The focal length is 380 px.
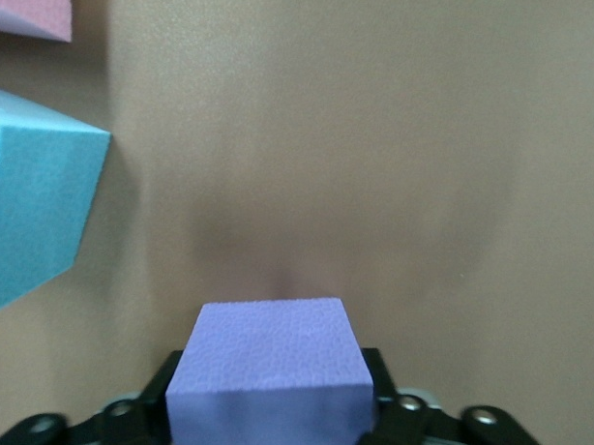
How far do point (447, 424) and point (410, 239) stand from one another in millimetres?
77

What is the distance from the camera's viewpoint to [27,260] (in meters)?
0.12

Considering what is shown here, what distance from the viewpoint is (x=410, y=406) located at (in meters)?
0.11

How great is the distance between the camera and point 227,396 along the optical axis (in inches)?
4.12

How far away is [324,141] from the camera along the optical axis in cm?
15.2

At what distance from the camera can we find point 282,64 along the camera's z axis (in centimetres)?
14.5

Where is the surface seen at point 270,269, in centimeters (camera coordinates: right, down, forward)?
(-1.2, 2.0, 16.3)

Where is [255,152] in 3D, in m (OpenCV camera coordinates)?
(-0.017, -0.028, 0.152)

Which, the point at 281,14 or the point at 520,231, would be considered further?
the point at 520,231

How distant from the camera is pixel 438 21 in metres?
0.14

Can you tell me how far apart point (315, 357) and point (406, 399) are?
3.0cm

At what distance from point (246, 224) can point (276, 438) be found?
81mm

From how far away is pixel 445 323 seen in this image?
0.566 ft

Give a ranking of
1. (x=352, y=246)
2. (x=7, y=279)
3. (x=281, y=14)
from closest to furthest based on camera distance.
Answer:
(x=7, y=279) < (x=281, y=14) < (x=352, y=246)

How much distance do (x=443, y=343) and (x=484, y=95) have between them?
0.367 ft

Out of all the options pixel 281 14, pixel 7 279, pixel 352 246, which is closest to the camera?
pixel 7 279

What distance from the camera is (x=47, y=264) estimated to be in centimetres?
13.5

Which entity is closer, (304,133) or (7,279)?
(7,279)

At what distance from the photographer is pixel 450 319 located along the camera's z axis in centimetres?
17.2

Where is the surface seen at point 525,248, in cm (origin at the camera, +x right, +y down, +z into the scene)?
(10.3, 1.2, 16.6)

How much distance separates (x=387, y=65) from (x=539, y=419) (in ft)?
0.62

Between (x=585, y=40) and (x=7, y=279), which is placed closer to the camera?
(x=7, y=279)

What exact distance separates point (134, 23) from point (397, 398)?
0.522 feet
